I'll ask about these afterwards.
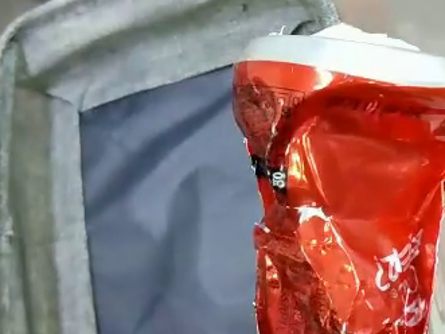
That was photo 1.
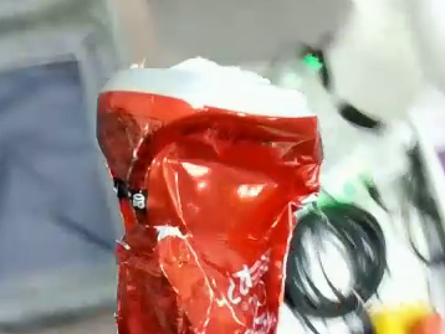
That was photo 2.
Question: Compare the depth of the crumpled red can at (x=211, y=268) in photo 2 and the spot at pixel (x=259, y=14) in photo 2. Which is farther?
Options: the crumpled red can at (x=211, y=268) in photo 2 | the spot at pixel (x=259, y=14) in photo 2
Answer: the spot at pixel (x=259, y=14) in photo 2

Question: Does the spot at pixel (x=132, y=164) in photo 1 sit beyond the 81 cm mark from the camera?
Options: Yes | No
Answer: No

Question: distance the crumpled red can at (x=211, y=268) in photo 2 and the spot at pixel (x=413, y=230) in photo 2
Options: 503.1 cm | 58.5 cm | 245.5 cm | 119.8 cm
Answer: 58.5 cm

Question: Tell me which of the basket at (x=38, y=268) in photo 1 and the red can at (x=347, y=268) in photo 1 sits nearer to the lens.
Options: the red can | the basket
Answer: the red can

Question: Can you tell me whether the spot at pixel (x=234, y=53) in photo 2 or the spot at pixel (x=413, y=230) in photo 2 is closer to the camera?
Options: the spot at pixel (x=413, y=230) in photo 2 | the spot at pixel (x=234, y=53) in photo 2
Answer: the spot at pixel (x=413, y=230) in photo 2

